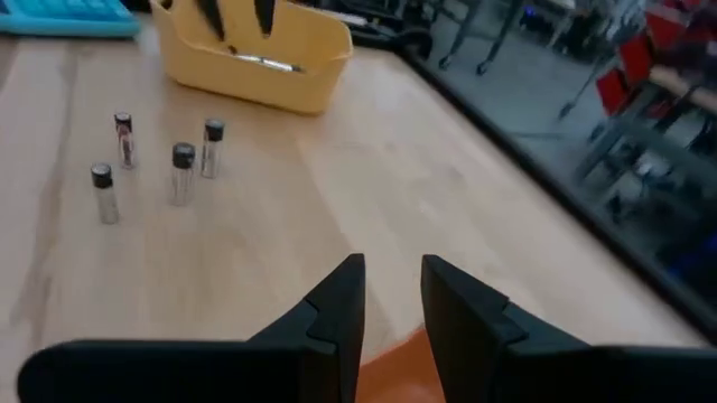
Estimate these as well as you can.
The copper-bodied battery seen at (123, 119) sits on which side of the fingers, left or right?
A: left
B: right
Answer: A
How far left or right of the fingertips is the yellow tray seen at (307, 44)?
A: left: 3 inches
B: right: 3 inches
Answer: A
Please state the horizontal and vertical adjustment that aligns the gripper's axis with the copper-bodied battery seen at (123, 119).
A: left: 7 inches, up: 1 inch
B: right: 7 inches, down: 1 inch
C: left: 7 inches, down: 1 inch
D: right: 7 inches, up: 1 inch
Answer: A
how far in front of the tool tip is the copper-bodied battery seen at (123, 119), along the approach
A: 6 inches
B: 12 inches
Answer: A
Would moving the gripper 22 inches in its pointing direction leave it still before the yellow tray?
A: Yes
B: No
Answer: B
